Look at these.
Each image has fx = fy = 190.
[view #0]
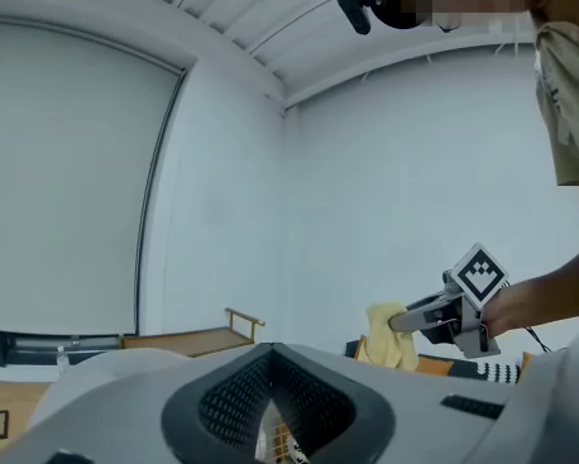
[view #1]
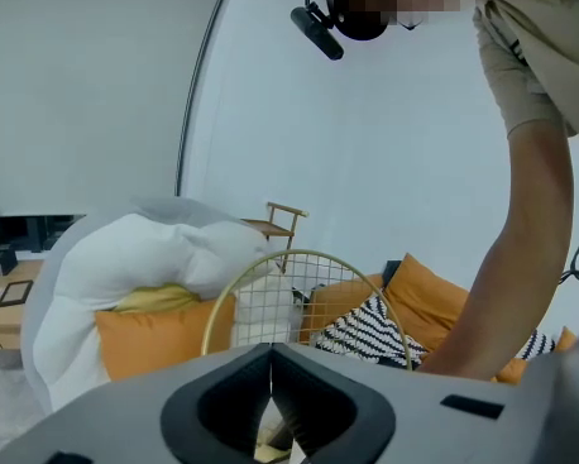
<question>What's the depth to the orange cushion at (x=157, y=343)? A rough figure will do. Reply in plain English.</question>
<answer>That's 0.3 meters.</answer>
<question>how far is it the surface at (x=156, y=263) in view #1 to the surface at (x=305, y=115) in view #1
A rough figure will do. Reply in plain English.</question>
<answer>Looks like 1.3 meters.</answer>
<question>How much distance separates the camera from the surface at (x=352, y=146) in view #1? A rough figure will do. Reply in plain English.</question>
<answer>Depth: 1.4 meters.</answer>
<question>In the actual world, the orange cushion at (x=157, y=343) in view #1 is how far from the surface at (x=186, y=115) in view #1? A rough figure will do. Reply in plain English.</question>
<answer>It comes to 1.0 meters.</answer>
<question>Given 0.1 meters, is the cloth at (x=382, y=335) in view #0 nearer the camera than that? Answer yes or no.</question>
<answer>no</answer>
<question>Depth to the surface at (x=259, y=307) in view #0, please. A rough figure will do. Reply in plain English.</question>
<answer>The depth is 1.4 meters.</answer>
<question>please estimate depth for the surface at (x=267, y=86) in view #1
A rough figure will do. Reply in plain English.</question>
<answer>The surface at (x=267, y=86) in view #1 sits about 1.0 meters away.</answer>
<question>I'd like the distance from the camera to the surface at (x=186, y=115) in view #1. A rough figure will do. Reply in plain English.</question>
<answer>Looks like 0.8 meters.</answer>
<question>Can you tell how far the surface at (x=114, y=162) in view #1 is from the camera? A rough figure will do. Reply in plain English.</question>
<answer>It's roughly 0.8 meters from the lens.</answer>
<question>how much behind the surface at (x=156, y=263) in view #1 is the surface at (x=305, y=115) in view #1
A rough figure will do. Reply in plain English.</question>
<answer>Something like 0.9 meters.</answer>
